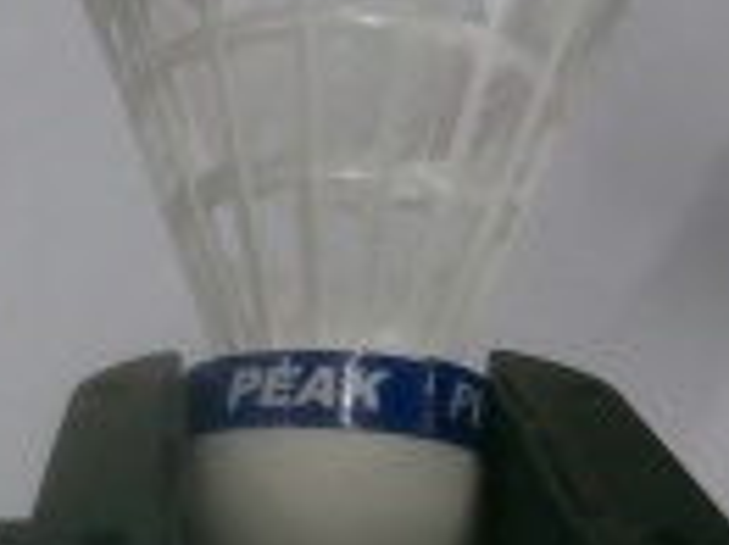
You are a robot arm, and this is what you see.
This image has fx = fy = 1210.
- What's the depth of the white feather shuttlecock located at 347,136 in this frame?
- 9.4 cm
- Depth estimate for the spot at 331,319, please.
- 9.6 cm
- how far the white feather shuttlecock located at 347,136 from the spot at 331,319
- 1.4 cm
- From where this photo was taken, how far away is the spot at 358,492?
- 9.4 cm
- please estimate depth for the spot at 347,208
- 9.5 cm
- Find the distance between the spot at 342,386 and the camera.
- 9.4 cm
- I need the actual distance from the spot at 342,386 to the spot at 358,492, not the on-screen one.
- 0.8 cm
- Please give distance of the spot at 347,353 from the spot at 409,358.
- 0.5 cm
